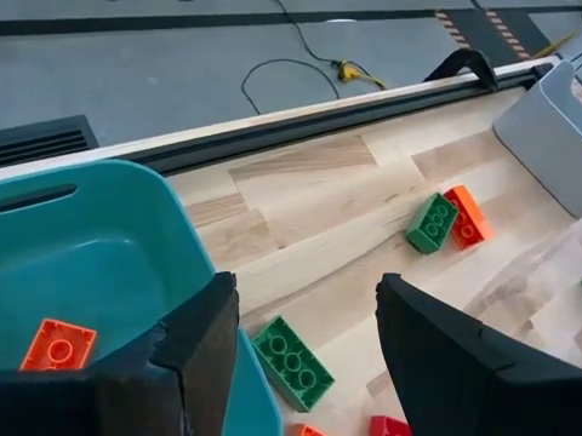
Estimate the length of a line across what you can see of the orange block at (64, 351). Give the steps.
Actual size ~ 3.2 cm
Endpoints: (32, 343), (87, 358)
Size in pixels = sqrt((87 - 32)**2 + (358 - 343)**2) = 57 px
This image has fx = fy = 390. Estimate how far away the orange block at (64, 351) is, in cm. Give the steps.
Distance from the camera = focal length * actual size / size in pixels = 390 * 3.2 / 57 = 21.9 cm
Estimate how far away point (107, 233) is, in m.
0.287
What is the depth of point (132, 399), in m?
0.044
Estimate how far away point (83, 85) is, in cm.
132.3
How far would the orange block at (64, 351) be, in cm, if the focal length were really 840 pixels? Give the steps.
Distance from the camera = focal length * actual size / size in pixels = 840 * 3.2 / 57 = 47.2 cm
